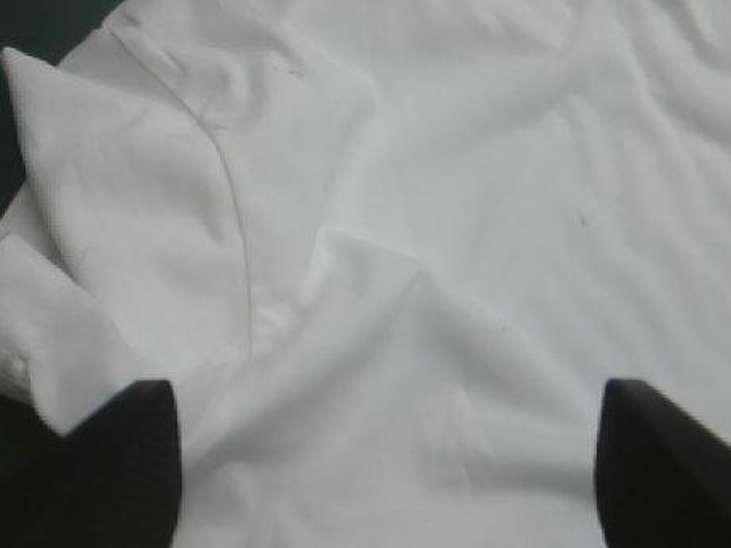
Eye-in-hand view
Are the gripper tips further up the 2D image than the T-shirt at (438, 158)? No.
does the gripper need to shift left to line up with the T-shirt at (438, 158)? No.
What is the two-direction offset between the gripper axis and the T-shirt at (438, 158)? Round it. 2cm to the right, 2cm down.
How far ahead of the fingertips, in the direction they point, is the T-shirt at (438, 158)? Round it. About 23cm.
